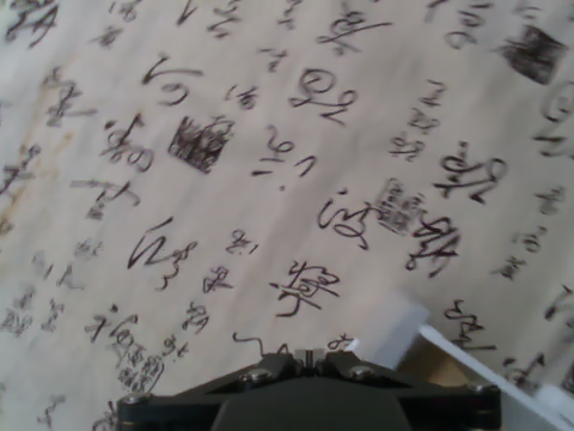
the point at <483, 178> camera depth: 35.0 centimetres
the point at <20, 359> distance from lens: 37.5 centimetres
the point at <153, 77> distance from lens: 36.5 centimetres
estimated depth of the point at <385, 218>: 35.6 centimetres
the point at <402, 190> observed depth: 35.5 centimetres
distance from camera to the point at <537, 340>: 34.8 centimetres
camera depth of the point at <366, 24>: 35.4 centimetres
